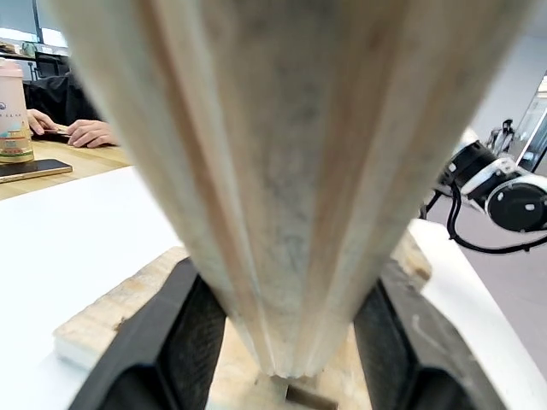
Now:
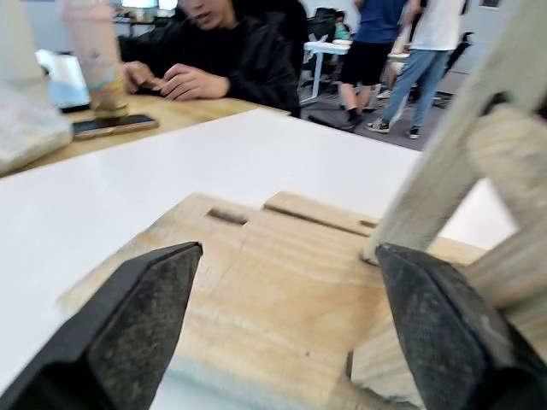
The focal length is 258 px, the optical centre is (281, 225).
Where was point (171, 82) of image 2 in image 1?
[78, 131]
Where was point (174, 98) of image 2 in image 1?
[83, 145]
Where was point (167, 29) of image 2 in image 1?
[65, 78]
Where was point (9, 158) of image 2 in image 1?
out of view
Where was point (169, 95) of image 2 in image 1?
[76, 141]
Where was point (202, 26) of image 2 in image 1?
hidden
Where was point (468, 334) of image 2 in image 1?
on the gripper
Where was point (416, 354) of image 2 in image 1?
on the gripper
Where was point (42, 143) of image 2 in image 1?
out of view
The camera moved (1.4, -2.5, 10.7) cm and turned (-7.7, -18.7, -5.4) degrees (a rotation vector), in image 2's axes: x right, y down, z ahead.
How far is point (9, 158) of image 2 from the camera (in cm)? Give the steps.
In image 1: out of view, so can't triangulate
Depth by eye ≈ 32.2 cm
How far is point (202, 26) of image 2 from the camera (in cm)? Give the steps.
In image 1: hidden, so can't triangulate
Depth by eye ≈ 75.2 cm
